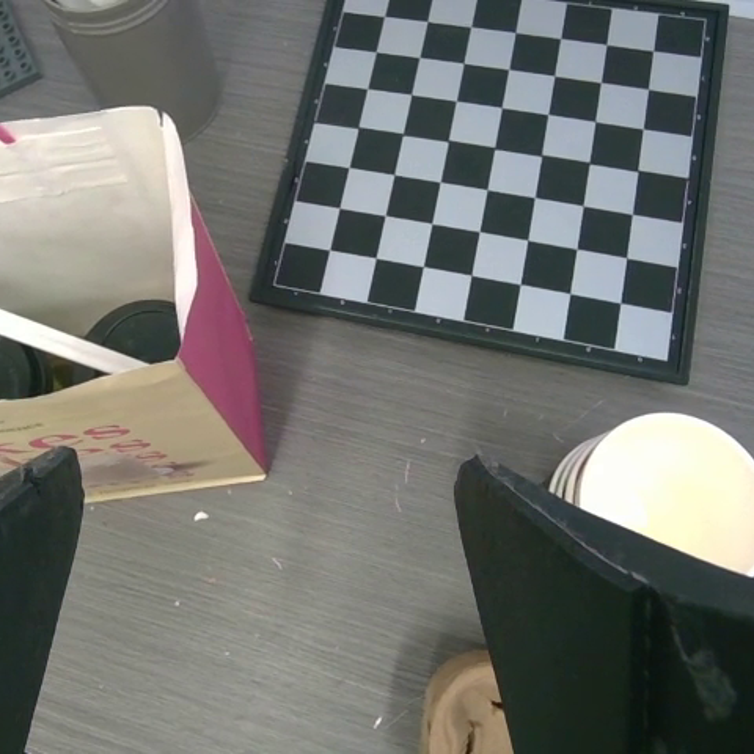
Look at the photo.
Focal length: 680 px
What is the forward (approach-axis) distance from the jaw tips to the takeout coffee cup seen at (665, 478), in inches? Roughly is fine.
4 in
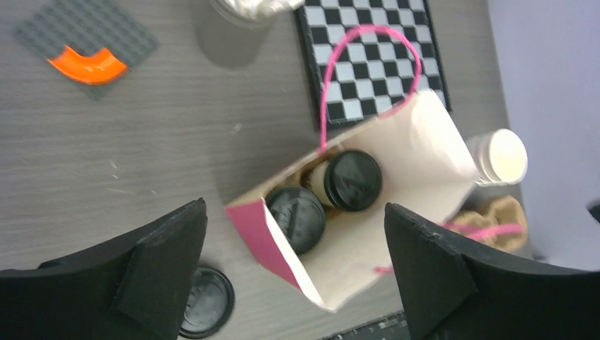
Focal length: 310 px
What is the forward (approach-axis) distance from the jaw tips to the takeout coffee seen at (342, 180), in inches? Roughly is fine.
7 in
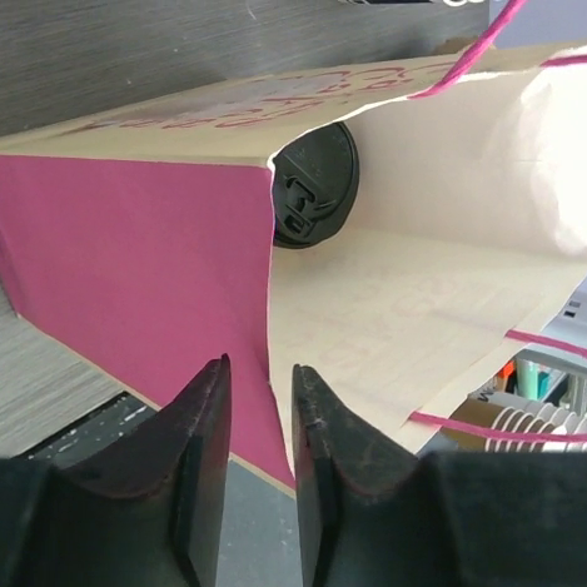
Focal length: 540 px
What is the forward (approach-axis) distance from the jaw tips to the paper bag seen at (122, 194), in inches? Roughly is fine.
2 in
